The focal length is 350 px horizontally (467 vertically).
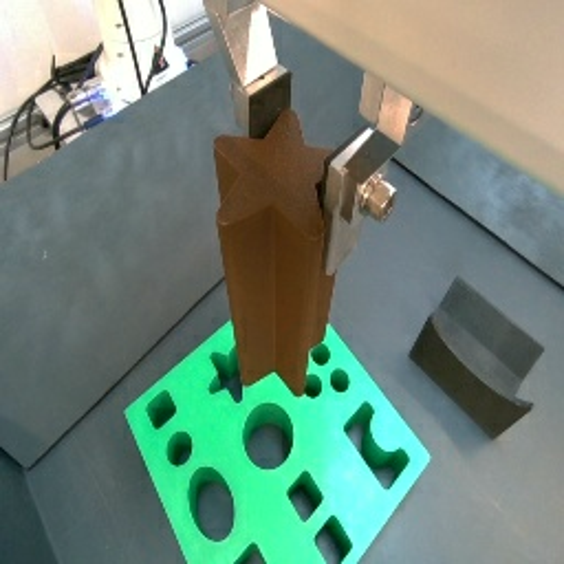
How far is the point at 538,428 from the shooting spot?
0.42m

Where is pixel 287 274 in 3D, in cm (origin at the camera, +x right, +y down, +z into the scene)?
(0.5, -0.3, 13.3)

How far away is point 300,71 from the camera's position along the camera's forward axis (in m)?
0.58

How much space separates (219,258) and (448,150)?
1.522 ft

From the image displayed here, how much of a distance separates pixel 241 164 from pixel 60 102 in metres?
0.70

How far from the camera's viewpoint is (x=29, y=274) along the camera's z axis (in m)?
0.37

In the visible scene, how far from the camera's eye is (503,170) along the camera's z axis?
2.049ft

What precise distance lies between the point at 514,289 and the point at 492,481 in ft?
0.76

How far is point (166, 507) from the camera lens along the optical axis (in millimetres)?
329

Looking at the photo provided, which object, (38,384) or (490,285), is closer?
(38,384)

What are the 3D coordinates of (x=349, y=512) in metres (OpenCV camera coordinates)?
(0.071, 0.164, 0.330)

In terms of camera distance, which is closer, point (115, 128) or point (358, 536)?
point (358, 536)

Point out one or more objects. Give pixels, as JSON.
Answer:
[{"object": "green block", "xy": [164, 419]}]

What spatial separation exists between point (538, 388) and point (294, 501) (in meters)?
0.34

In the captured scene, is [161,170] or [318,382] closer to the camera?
[318,382]

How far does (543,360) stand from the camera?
18.14 inches

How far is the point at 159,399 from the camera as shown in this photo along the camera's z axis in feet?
1.27

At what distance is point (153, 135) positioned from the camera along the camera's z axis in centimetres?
44.1
